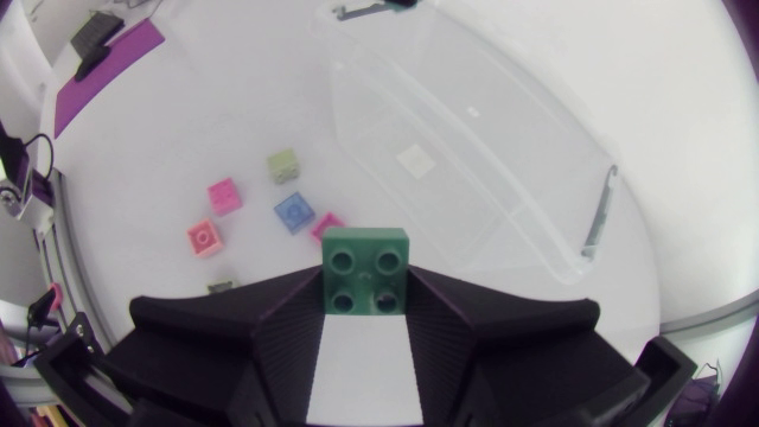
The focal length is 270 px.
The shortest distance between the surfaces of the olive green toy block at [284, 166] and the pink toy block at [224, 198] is 0.04 m.
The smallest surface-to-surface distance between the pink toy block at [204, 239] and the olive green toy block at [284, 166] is 0.08 m.
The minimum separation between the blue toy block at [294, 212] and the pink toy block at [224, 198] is 0.04 m.
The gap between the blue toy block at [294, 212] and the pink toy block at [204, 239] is 0.07 m.
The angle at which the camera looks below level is 67°.
